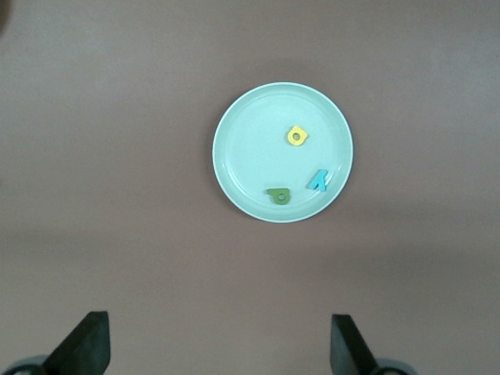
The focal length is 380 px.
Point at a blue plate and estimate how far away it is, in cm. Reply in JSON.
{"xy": [281, 153], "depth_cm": 55.4}
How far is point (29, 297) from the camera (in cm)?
59.9
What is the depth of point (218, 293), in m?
0.599
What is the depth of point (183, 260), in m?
0.589
